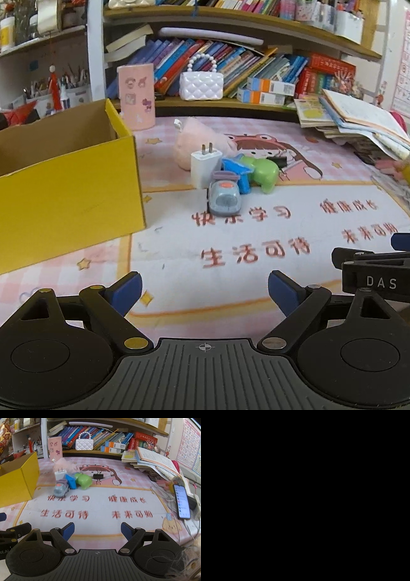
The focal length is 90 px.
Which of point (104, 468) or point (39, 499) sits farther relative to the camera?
point (104, 468)

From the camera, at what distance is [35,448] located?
22.46 inches

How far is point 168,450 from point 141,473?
15.62 inches

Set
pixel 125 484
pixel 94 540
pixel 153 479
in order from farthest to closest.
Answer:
pixel 153 479, pixel 125 484, pixel 94 540

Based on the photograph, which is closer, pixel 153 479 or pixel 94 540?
pixel 94 540

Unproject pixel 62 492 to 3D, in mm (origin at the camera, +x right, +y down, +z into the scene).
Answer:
(-105, -27, 263)

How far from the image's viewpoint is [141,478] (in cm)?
43.5

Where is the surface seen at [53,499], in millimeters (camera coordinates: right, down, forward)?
(-137, -4, 270)

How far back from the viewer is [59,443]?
446 mm

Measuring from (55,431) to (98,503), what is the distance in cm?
62.5

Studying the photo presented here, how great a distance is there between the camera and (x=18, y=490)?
0.22 m

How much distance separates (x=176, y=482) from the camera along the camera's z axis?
0.33 m

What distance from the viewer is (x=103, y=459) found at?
59.3 centimetres

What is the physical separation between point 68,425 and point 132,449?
53.0 centimetres

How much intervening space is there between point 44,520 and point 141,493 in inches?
13.68

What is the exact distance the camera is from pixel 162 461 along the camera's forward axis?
0.42 metres

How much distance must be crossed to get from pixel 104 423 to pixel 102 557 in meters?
0.78

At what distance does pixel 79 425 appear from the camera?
508 millimetres

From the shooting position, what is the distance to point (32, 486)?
0.27m

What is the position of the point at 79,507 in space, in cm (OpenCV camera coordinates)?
(-4.9, 1.8, 25.8)

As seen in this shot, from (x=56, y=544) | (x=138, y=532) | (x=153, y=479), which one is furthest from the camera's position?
(x=153, y=479)

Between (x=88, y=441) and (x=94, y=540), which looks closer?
(x=94, y=540)

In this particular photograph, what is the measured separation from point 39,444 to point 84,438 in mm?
461
